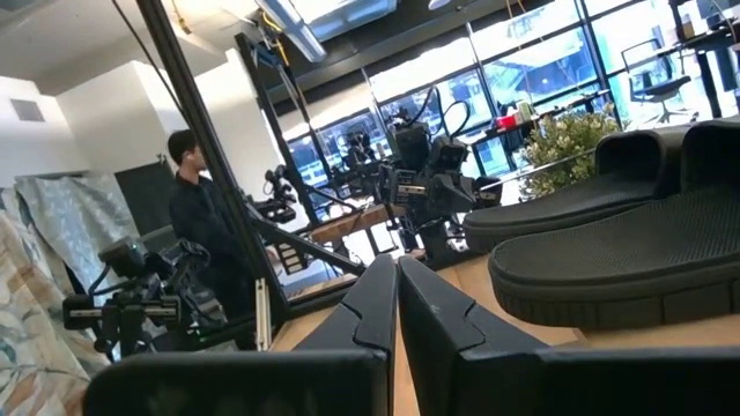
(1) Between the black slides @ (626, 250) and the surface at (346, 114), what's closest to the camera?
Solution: That would be the black slides @ (626, 250).
